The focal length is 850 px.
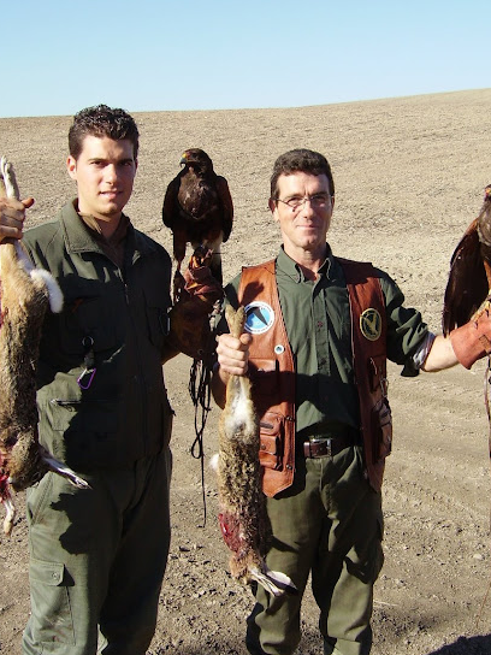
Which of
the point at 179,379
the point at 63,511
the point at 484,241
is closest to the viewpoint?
the point at 63,511

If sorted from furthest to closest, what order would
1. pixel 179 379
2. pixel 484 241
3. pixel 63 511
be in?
pixel 179 379
pixel 484 241
pixel 63 511

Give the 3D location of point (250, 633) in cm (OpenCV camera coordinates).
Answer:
(2, 119, 331)

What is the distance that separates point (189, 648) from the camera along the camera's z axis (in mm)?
4175

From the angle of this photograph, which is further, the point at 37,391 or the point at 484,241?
the point at 484,241

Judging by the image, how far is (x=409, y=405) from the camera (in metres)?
7.29

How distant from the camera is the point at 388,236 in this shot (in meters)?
14.4

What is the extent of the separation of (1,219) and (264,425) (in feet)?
3.88

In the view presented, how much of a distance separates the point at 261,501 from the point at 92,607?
0.71 m

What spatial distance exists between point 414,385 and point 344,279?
464 cm

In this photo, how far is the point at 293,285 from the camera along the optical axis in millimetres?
3216

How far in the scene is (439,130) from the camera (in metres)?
24.9

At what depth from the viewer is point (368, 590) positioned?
129 inches

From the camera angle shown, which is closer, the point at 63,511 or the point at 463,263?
the point at 63,511

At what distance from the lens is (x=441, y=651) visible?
13.5ft

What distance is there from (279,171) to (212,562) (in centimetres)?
267

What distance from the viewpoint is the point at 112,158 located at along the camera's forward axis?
9.77 feet

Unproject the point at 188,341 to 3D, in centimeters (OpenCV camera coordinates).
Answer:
(-22, 5, 332)

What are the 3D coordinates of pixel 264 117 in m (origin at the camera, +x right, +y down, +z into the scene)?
(0.65, -7.38, 29.60)

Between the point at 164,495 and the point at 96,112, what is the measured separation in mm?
1439

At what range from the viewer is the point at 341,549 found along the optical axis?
3242 millimetres

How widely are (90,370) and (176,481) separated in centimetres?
332

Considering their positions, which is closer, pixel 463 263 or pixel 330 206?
pixel 330 206
